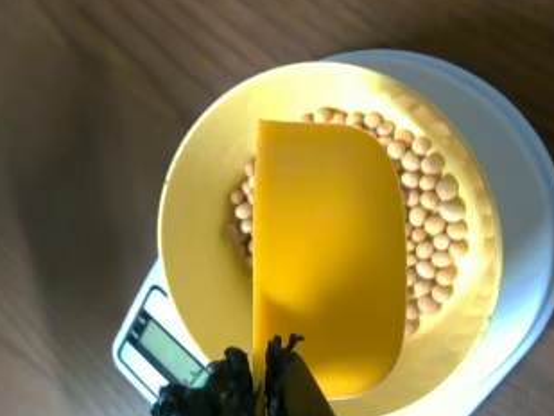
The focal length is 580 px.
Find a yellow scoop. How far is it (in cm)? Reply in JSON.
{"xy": [328, 286], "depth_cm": 11.3}
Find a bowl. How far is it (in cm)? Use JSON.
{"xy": [296, 88], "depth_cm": 20.2}
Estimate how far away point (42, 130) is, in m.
0.351
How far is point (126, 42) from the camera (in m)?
0.320
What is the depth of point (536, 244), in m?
0.201
